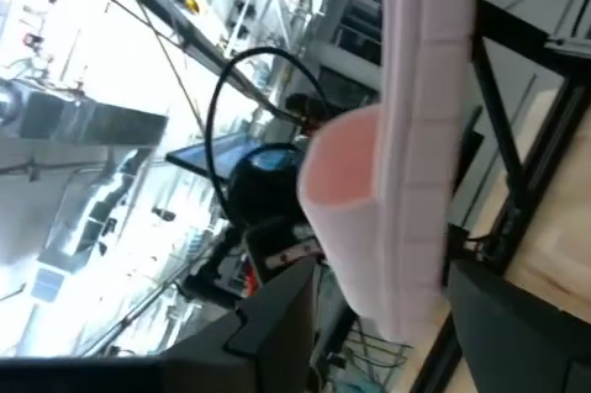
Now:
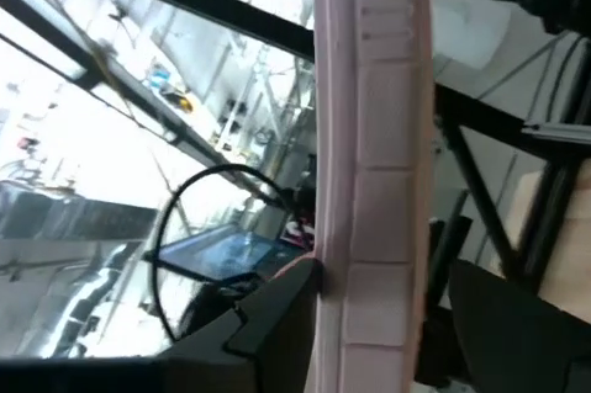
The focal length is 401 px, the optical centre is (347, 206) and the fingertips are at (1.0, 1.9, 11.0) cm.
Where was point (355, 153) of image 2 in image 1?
[421, 26]
